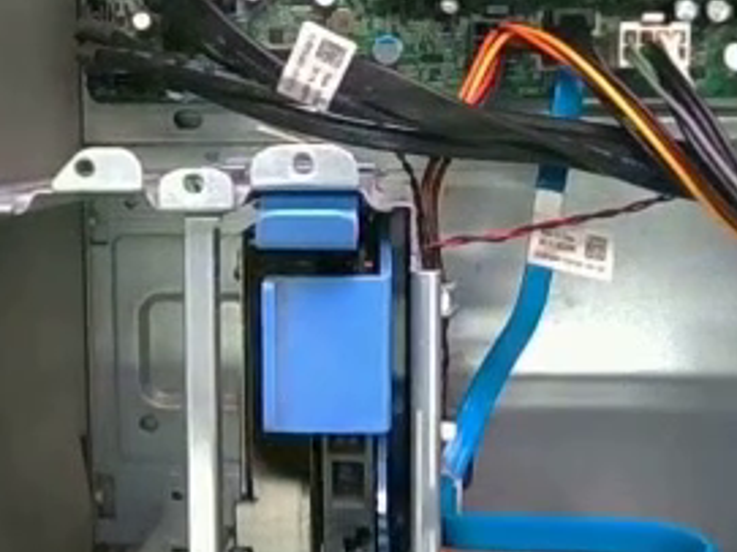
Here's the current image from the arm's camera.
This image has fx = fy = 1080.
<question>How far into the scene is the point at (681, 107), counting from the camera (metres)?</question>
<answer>Around 0.266 metres.</answer>
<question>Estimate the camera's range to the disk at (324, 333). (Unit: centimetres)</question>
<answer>I'd estimate 17.9 centimetres.</answer>
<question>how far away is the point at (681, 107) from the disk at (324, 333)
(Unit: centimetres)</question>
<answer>Roughly 13.1 centimetres in a straight line.</answer>
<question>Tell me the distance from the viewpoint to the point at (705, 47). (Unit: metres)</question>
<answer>0.306 metres or so.</answer>
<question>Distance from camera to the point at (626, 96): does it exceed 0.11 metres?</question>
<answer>Yep</answer>
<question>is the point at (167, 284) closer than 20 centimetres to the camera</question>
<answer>Nope</answer>
